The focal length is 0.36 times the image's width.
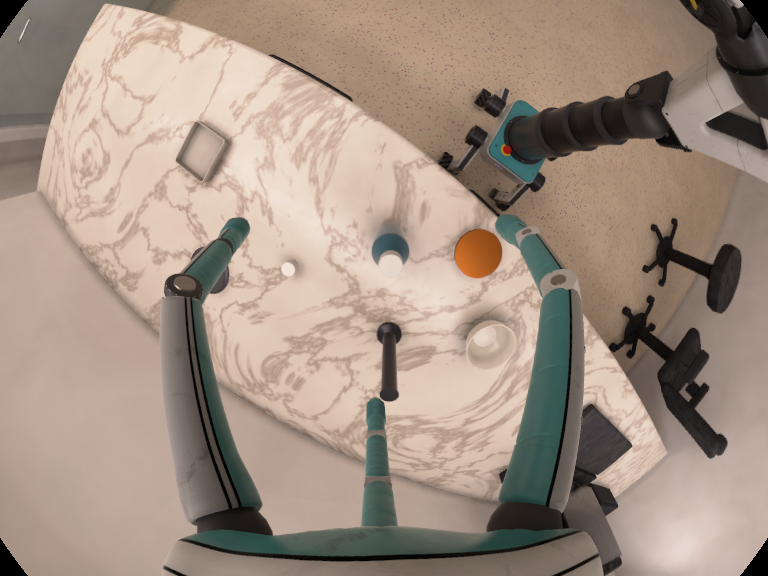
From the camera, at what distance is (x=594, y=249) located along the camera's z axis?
1393 mm

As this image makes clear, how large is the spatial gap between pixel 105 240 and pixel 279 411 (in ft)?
2.37

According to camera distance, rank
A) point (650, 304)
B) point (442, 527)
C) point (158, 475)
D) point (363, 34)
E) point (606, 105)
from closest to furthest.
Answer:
point (158, 475) < point (606, 105) < point (442, 527) < point (363, 34) < point (650, 304)

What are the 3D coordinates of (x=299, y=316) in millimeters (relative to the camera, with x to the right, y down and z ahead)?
(-178, 60, 561)

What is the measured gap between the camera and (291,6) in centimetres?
90.7

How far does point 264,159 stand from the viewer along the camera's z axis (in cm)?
44.5

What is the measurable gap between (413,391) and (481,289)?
29.2 centimetres

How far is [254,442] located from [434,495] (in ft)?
2.11

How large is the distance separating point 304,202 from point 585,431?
1072 mm

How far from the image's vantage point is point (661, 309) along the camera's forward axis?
60.73 inches

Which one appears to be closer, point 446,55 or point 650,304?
point 446,55

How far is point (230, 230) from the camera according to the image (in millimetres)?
131

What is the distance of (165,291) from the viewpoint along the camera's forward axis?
7.0cm

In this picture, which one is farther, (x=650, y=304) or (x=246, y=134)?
(x=650, y=304)

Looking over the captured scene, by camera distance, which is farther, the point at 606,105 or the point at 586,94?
the point at 586,94

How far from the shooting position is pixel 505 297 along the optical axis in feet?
1.76

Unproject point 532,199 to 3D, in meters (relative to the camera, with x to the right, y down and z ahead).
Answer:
(0.813, -0.485, 1.309)

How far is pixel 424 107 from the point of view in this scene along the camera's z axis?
3.808 ft

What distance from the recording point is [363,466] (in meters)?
0.73

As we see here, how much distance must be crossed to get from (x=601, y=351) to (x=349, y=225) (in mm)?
742

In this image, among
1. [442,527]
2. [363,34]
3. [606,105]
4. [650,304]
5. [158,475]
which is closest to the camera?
[158,475]

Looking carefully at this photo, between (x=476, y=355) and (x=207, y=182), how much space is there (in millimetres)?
678

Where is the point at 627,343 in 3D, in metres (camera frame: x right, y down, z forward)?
(2.002, 0.456, 1.614)
